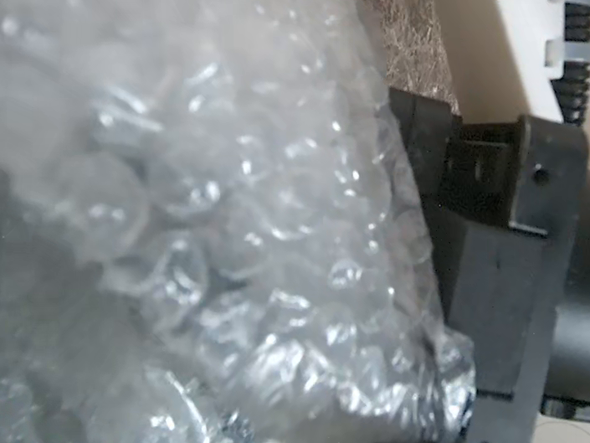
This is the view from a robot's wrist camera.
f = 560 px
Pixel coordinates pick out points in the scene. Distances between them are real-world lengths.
What distance separates the spot at [447, 267] from the spot at [475, 390]?
Answer: 2.0 centimetres
How far are the spot at [526, 146] and the spot at [536, 73] from each other?
Answer: 3.5 centimetres
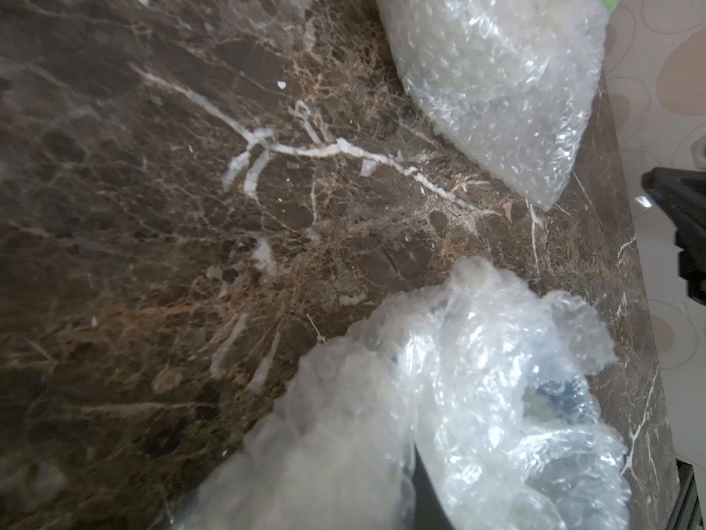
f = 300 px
What distance separates the spot at [580, 179] from the spot at [428, 154]?
Answer: 24.4 centimetres
How far are the spot at [77, 300] and the spot at [300, 295] from each other?
Answer: 7.3 centimetres
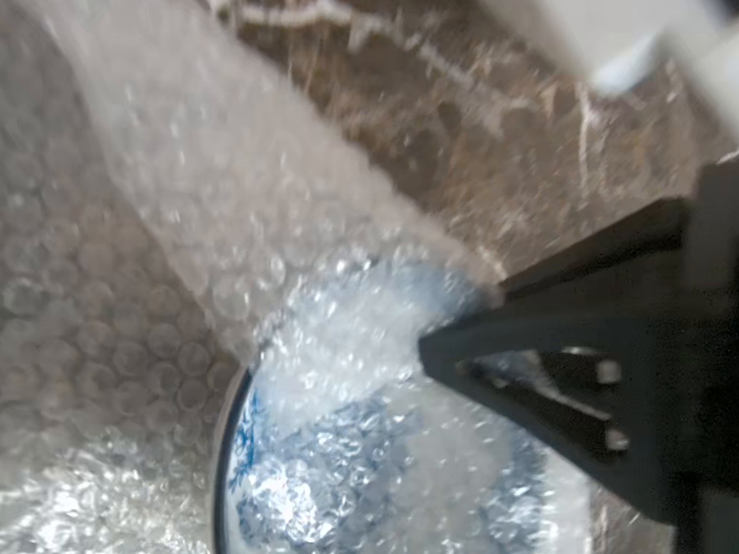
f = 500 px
What distance separates the spot at [61, 132] from the spot at [553, 105]?
Answer: 25.4 centimetres
How far are the spot at [385, 353] and the spot at [30, 82] from each other?
Answer: 12.9 centimetres
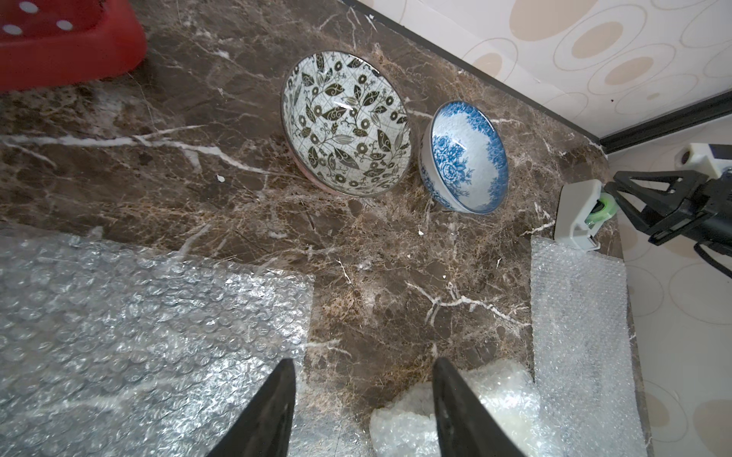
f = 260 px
What distance separates the spot at [602, 114] from the spot at [657, 282]?
Answer: 34.8 centimetres
How far are the spot at [135, 212] and the spot at [58, 59] from each other?
Answer: 9.0 centimetres
